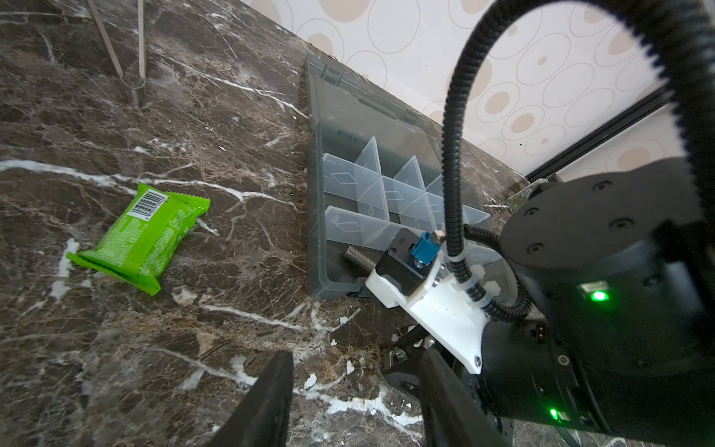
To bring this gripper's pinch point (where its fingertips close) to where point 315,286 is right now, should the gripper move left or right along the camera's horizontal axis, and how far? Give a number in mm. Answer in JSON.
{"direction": "left", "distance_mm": 33}

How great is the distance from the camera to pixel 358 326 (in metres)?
0.256

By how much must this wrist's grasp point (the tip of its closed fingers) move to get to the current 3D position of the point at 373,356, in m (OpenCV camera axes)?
(0.019, 0.073, 0.155)

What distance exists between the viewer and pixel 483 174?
2.040ft

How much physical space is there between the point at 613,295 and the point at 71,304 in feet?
0.936

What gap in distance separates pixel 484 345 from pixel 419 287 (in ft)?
0.193

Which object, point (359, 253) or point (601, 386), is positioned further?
point (359, 253)

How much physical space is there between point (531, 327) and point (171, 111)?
363 millimetres

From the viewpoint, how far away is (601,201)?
10.4 cm

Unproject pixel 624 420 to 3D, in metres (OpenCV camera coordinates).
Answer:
(0.128, 0.087, 0.118)

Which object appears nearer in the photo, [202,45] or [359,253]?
[359,253]

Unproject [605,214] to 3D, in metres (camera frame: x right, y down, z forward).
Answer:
(0.099, -0.003, 0.099)

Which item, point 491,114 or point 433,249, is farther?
point 491,114

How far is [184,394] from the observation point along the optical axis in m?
0.168

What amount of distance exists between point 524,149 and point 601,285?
2.714ft

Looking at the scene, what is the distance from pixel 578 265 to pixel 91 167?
12.54 inches

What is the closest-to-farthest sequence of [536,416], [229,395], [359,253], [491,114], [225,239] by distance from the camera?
[536,416] < [229,395] < [225,239] < [359,253] < [491,114]

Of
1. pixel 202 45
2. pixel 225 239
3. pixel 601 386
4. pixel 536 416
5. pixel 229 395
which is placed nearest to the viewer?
pixel 601 386

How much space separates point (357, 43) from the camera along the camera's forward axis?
527 mm

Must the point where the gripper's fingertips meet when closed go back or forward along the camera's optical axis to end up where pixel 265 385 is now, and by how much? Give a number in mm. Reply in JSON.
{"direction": "back", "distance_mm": 20}

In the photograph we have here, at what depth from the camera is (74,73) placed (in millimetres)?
229

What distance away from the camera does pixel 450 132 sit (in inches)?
4.18

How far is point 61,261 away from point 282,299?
15.0 cm

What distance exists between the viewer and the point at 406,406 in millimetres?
242

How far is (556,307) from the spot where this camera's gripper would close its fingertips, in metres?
0.090

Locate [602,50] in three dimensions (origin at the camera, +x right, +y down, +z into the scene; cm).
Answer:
(54.8, -35.6, 55.3)

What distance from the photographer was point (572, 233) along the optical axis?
0.103 metres
